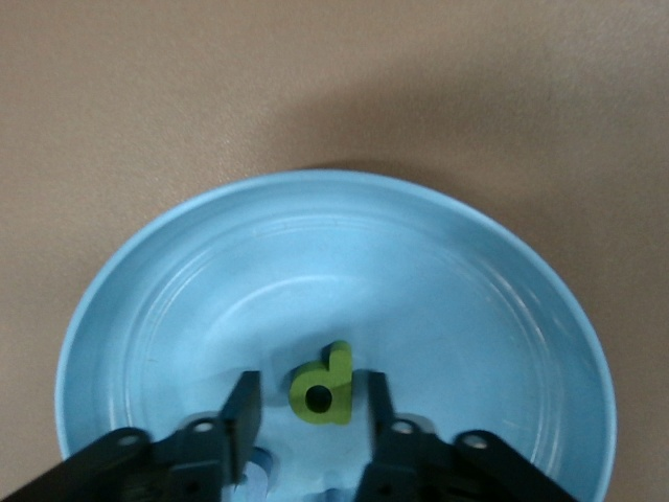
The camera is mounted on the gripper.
- viewer distance to the spot at pixel <478, 192>: 15 centimetres
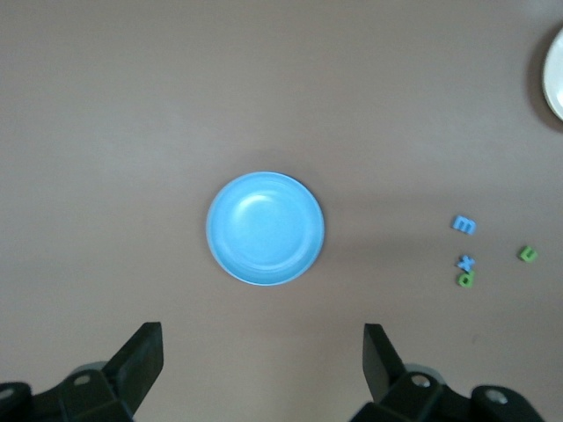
- viewer distance to the spot at pixel <458, 295>: 64 centimetres
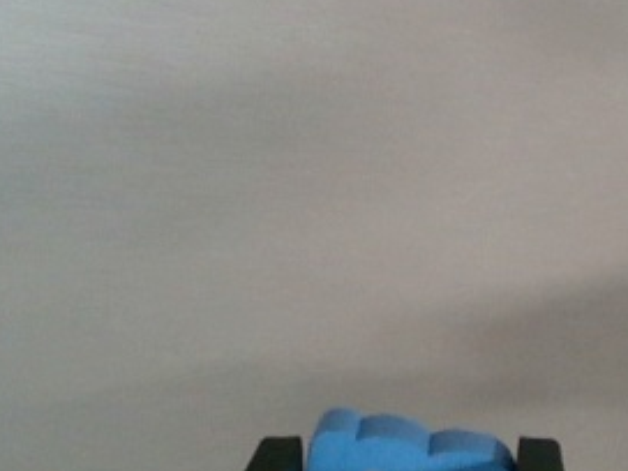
- viewer distance to the spot at pixel <569, 398>: 20 centimetres
